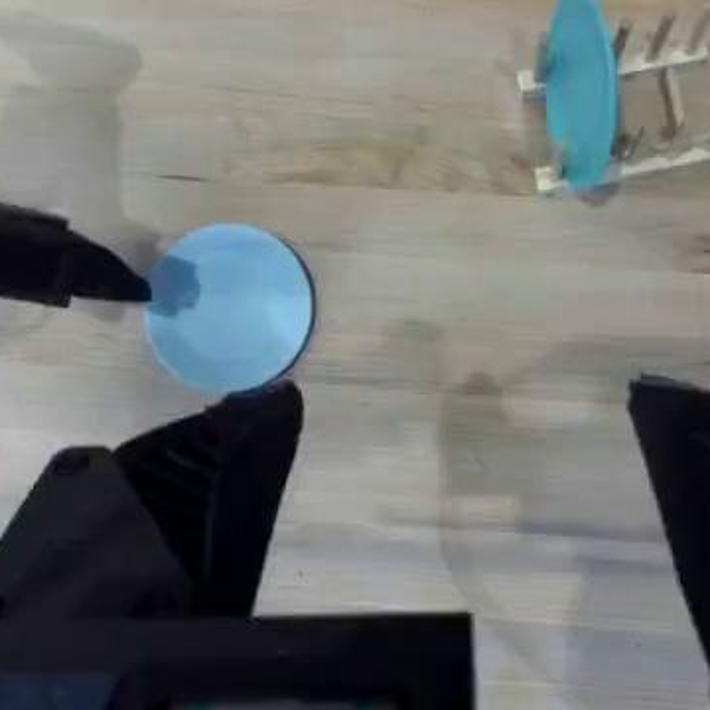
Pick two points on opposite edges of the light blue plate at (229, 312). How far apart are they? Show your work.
Actual size ~ 11.5 cm
Opposite edges: (146, 309), (314, 309)
Size in the image = 314 - 146 = 168 px
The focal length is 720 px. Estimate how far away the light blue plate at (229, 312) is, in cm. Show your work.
Depth = focal length * actual size / size in the image = 720 * 11.5 / 168 = 49.3 cm
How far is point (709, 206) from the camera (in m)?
0.482
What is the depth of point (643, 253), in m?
0.483
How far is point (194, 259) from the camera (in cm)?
49.2
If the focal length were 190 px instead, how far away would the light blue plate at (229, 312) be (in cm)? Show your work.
Depth = focal length * actual size / size in the image = 190 * 11.5 / 168 = 13.0 cm
